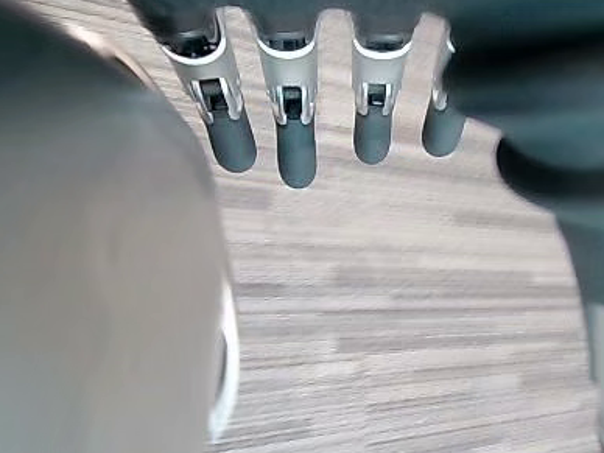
The distance from the camera to the spot at pixel (379,436) is 63.2 centimeters.
From the lens, the spot at pixel (596,189) is about 5.5 centimeters away.
When the spot at pixel (254,386) and the spot at pixel (502,246) are compared by distance to the camera, the closer is the spot at pixel (254,386).
